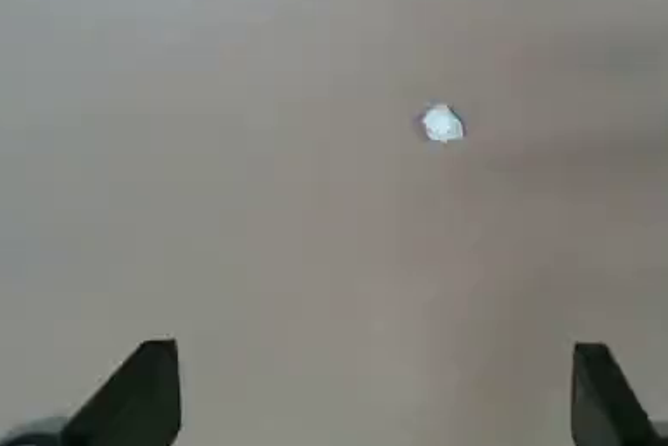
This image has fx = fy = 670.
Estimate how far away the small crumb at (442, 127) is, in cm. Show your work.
True size ≈ 3.7 cm
Opposite edges: (426, 111), (456, 141)
Apparent size = sqrt((456 - 426)^2 + (141 - 111)^2) = 42 px
Distance from the camera = focal length * true size / apparent size = 670 * 3.7 / 42 = 59.0 cm
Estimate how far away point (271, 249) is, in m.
0.635
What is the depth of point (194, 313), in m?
0.652
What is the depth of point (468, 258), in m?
0.633
